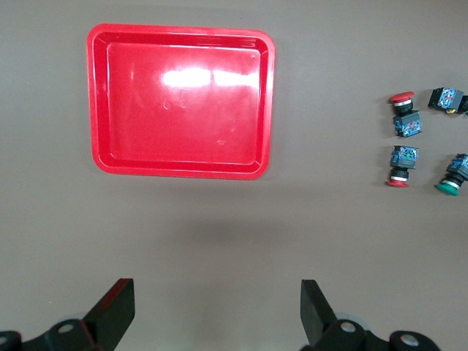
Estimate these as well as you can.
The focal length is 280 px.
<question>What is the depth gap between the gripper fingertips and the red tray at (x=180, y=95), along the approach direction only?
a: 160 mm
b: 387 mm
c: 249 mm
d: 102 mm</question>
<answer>b</answer>
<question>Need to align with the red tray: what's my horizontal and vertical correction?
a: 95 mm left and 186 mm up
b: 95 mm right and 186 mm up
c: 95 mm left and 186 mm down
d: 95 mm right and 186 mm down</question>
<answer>a</answer>
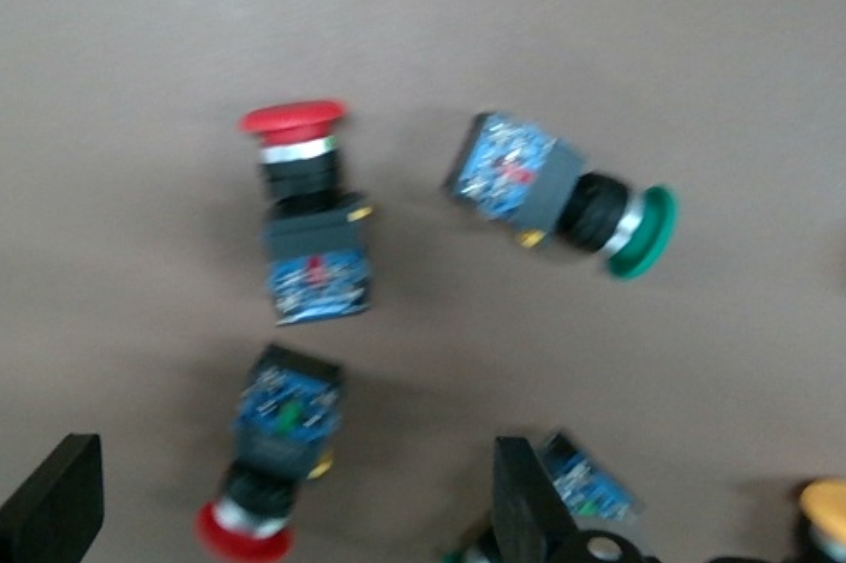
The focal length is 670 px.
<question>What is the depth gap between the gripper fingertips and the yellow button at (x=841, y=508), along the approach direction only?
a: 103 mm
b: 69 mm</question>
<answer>a</answer>
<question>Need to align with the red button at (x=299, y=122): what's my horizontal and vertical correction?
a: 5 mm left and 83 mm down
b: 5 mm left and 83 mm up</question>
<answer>b</answer>
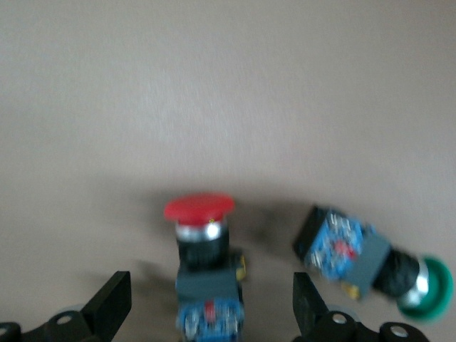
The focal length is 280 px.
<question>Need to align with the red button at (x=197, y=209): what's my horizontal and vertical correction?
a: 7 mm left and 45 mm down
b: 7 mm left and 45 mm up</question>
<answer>b</answer>
